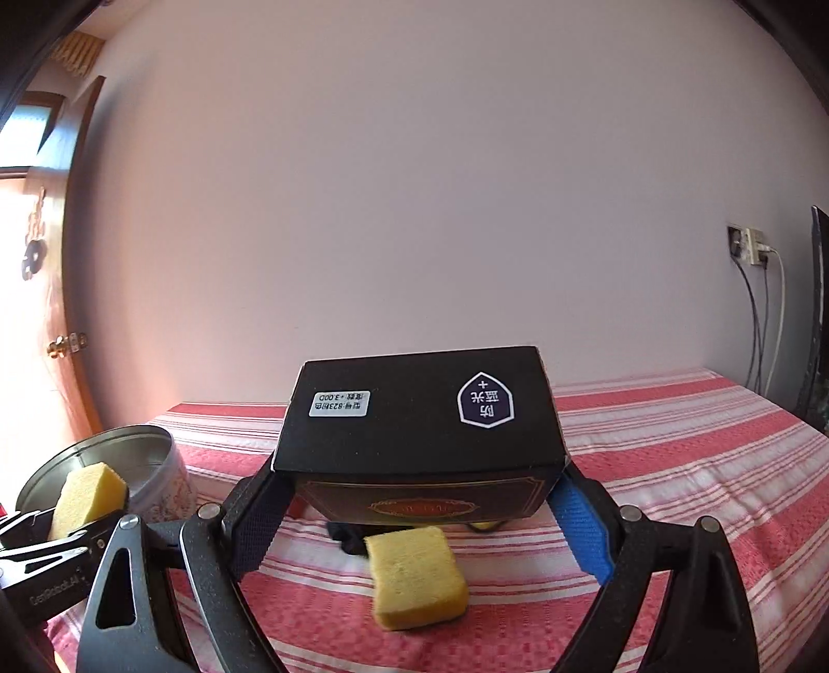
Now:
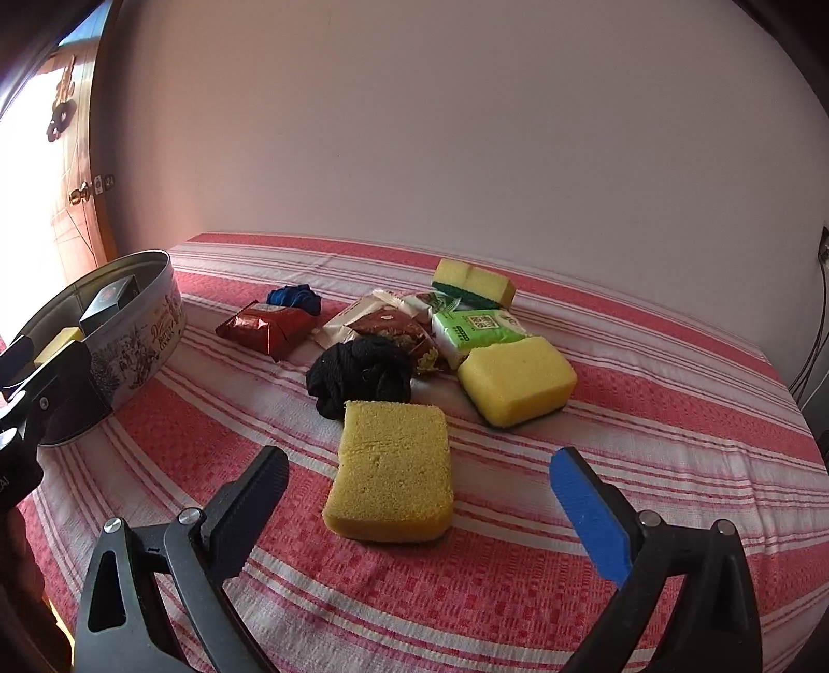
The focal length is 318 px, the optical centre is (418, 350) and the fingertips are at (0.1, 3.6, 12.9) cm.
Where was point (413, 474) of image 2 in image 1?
[430, 572]
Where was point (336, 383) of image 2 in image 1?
[353, 526]
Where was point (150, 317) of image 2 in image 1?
[171, 488]
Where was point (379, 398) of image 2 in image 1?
[389, 530]
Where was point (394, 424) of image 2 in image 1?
[405, 544]
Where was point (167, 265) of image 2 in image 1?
[173, 442]
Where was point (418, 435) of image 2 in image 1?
[425, 547]
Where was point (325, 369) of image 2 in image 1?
[339, 519]
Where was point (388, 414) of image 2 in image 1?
[399, 539]
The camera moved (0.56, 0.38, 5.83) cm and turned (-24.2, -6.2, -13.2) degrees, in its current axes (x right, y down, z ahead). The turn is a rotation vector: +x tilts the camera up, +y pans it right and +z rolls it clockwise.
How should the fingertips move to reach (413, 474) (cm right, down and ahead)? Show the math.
In image 1: (430, 572)
Lens distortion: too large to triangulate
Depth ≈ 12.0 cm
Right of the camera ≈ -0.2 cm
Down from the camera ≈ 5.0 cm
Offset = (right, down, depth) − fingertips = (-0.2, 5.0, 12.0) − (0.1, 3.6, 12.9) = (-0.3, 1.4, -0.9) cm
Between the fingers? maybe
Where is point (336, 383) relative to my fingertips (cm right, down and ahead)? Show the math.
In image 1: (353, 526)
Lens distortion: too large to triangulate
Depth ≈ 16.7 cm
Right of the camera = (x − centre x) × depth ÷ focal length = (336 − 418) × 16.7 ÷ 318 = -4.3 cm
Down from the camera = (y − centre y) × depth ÷ focal length = (383 − 350) × 16.7 ÷ 318 = 1.7 cm
Offset = (right, down, depth) − fingertips = (-4.3, 1.7, 16.7) − (0.1, 3.6, 12.9) = (-4.4, -1.9, 3.8) cm
Between the fingers? no
